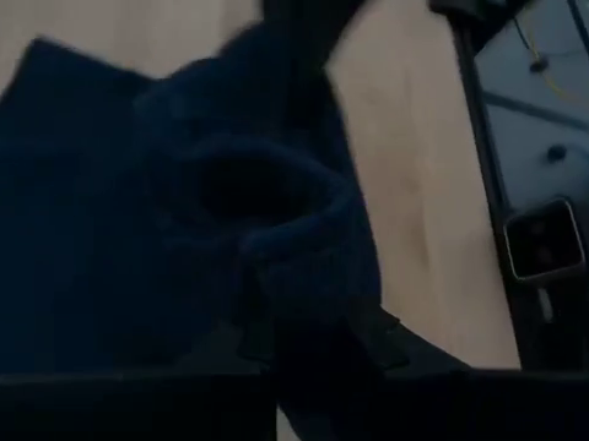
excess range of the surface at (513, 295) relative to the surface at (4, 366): 11.0 cm.
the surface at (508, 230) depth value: 27.1 cm.
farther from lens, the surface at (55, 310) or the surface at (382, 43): The surface at (382, 43).
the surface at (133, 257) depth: 18.3 cm.
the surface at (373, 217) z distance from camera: 25.3 cm.
